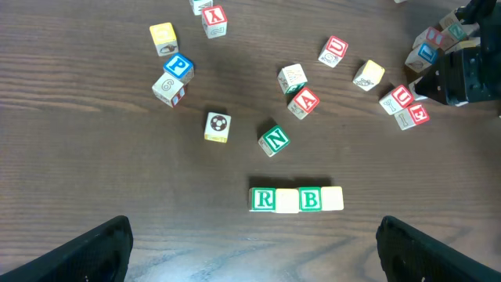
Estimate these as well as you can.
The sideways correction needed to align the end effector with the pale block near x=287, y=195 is five centimetres right.
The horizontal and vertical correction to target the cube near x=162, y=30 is twelve centimetres left and six centimetres up.
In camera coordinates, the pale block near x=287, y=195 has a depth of thirty-two centimetres.
